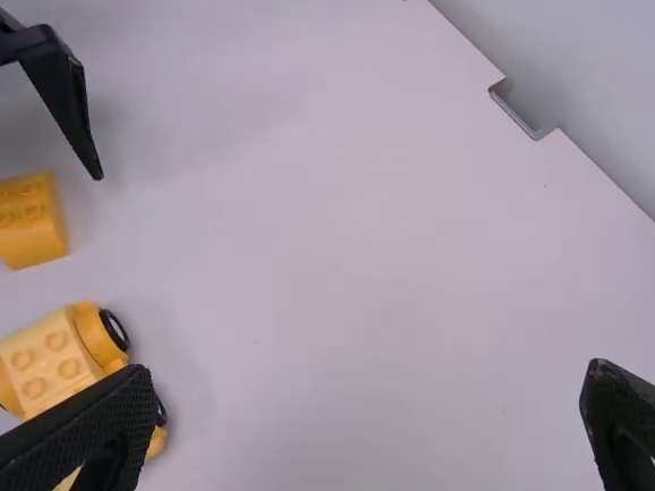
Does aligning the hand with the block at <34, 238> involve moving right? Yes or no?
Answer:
no
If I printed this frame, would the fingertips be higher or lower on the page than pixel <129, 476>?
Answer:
higher
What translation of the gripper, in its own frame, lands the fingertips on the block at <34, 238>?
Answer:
left by 20.0 cm, down by 5.1 cm, forward by 16.3 cm
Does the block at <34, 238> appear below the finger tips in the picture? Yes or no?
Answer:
no
